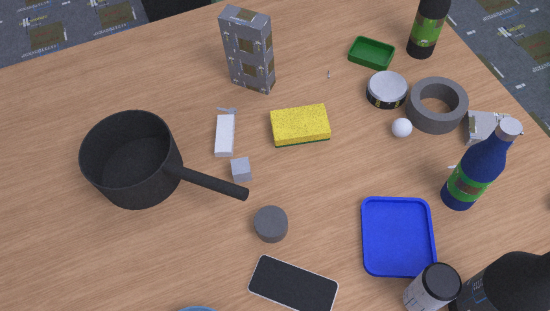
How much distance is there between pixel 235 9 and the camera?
0.785m

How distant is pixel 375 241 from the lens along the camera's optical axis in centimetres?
73.5

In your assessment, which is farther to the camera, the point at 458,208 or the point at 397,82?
the point at 397,82

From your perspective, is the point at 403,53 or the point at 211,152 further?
the point at 403,53

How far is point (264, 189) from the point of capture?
802mm

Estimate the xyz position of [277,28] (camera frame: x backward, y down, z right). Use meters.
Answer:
(-1.020, -0.311, 0.006)

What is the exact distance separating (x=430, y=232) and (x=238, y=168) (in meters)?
0.364

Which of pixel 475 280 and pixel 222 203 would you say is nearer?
pixel 475 280

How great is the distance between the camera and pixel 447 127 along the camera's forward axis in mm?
824

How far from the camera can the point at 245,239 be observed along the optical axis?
2.471ft

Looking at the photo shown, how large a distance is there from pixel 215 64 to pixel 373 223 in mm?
511

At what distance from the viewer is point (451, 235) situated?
73.6cm

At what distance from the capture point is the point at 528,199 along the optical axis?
0.762 meters

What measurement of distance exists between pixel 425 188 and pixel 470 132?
14.5 cm

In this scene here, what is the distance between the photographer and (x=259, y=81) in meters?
0.886

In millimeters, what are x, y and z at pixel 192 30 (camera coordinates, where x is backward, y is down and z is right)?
(-1034, -312, -205)

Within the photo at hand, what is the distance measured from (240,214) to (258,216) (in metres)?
0.053

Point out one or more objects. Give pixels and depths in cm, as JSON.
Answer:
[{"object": "can", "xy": [386, 90], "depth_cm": 86.3}, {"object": "tray", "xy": [396, 236], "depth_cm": 73.7}, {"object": "block", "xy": [241, 170], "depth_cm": 78.6}, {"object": "sponge", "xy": [299, 125], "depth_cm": 83.5}]
